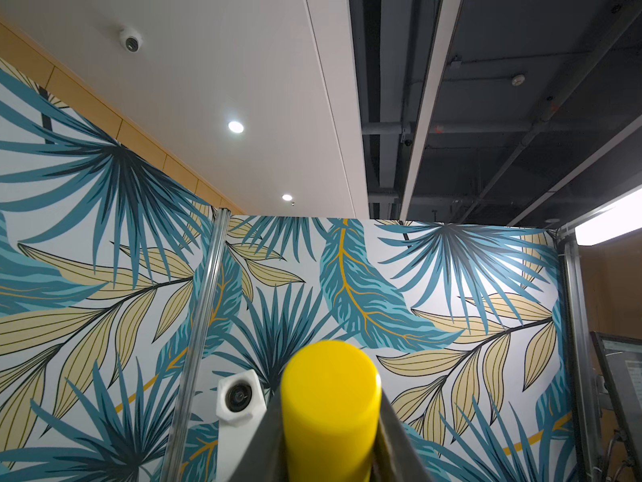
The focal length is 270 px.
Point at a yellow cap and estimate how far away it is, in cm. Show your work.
Pixel: (330, 385)
Endpoints: (282, 411), (379, 411)
Apparent span = 379 − 282 = 97 px
Real span ≈ 2.4 cm
Distance = focal length × real span ÷ apparent span = 270 × 2.4 ÷ 97 = 6.7 cm
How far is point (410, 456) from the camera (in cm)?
6.3
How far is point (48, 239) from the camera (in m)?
0.471
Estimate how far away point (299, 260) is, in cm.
85.0
